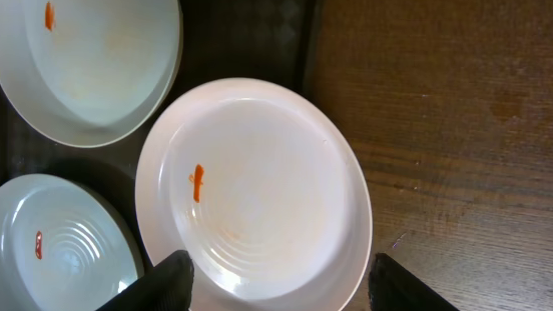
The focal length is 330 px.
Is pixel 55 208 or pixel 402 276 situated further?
pixel 55 208

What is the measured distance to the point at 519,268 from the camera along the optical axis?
0.218 metres

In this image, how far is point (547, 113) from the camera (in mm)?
203

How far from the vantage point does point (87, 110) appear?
11.53 inches

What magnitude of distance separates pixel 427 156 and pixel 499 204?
5.6cm

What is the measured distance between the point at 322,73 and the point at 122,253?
23.5 centimetres

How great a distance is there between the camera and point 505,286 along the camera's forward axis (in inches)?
8.74

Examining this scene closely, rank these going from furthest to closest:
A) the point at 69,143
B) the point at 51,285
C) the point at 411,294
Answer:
the point at 51,285 > the point at 69,143 > the point at 411,294

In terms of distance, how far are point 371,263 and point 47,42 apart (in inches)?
13.38

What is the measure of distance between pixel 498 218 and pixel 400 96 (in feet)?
0.347

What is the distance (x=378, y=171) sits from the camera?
235 millimetres

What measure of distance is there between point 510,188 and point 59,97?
373 mm

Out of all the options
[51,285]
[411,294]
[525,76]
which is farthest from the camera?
[51,285]

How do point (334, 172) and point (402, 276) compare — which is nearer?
point (402, 276)

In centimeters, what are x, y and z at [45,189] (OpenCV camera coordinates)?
(-21.7, 3.2, 30.5)

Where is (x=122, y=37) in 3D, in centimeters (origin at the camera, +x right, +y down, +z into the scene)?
(-13.1, -10.1, 27.4)

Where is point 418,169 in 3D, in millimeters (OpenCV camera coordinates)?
(100, 10, 228)

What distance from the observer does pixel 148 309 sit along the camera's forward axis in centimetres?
6.8

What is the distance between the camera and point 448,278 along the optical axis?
0.759 ft

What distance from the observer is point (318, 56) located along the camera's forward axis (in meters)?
0.235

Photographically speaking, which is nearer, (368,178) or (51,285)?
(368,178)

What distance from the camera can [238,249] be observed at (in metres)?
0.269

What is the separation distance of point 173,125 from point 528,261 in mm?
271
